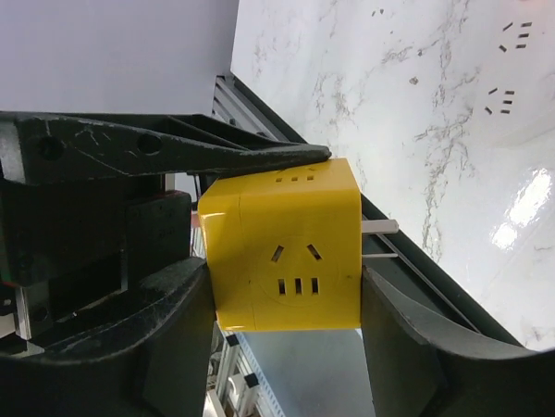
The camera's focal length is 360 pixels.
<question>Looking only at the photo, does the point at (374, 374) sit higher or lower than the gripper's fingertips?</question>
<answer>Lower.</answer>
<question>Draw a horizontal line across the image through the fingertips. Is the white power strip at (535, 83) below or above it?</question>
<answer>Above.</answer>
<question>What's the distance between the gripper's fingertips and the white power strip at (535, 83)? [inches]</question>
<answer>Roughly 8.3 in.</answer>
